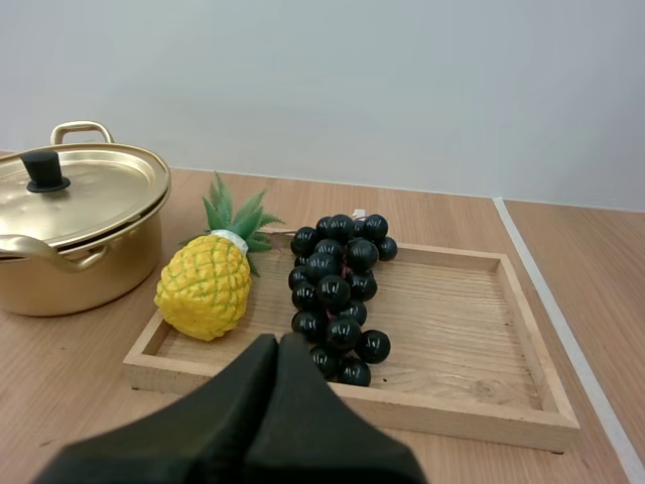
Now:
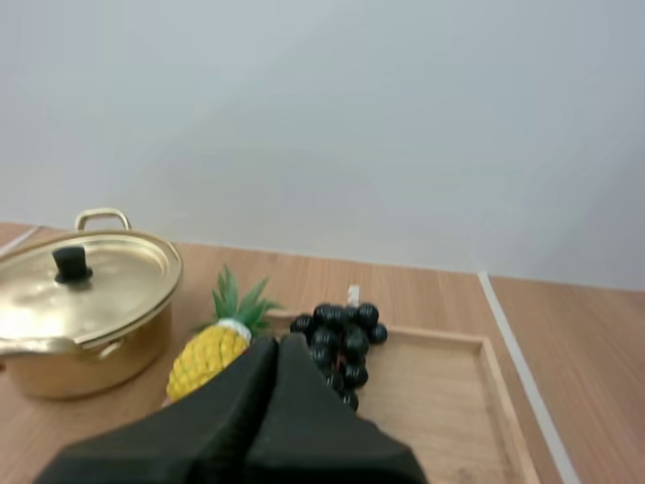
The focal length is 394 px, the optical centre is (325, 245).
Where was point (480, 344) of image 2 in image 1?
[497, 261]
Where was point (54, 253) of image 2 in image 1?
[24, 158]
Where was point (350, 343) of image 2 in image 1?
[356, 252]
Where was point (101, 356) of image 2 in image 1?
[81, 265]
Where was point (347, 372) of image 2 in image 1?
[354, 282]
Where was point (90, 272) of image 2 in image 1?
[67, 182]
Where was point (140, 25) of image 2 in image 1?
out of view
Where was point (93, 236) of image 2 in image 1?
[71, 148]
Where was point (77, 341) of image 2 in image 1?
[51, 245]
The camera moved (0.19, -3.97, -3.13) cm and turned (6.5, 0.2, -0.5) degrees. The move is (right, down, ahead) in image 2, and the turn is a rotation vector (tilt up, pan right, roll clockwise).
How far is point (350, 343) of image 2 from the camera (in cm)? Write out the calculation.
In image 1: (356, 252)
Lens distortion: small
With the camera's turn undone = (356, 252) rotated by (-6.5, -0.2, 0.5) degrees = (355, 297)
Disparity in y = 297 - 343 = -46 px
Pixels from centre = 297 - 245 = 52 px
Depth = (focal length * move down - pixels from centre * move ahead) / disparity = (394 * (-3.97) - 52 * (-3.13)) / (-46) = (-1564.18 - (-162.76)) / (-46) = -1401.42 / (-46) = 30.5 cm
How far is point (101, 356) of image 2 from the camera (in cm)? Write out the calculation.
In image 1: (81, 265)
Lens distortion: small
With the camera's turn undone = (81, 265) rotated by (-6.5, -0.2, 0.5) degrees = (76, 308)
Disparity in y = 308 - 356 = -48 px
Pixels from centre = 308 - 245 = 63 px
Depth = (focal length * move down - pixels from centre * move ahead) / disparity = (394 * (-3.97) - 63 * (-3.13)) / (-48) = (-1564.18 - (-197.19)) / (-48) = -1366.99 / (-48) = 28.5 cm
